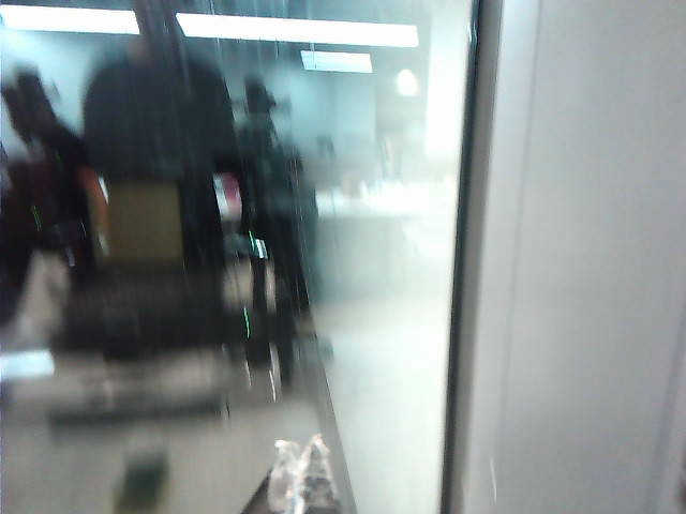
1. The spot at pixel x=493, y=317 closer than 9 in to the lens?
No
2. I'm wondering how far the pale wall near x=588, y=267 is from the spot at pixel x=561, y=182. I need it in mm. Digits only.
95
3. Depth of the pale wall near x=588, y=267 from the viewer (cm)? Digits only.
50.3
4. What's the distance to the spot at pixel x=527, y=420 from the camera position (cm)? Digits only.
53.6
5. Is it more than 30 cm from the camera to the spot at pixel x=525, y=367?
Yes
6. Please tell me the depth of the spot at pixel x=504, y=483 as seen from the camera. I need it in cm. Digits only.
55.2
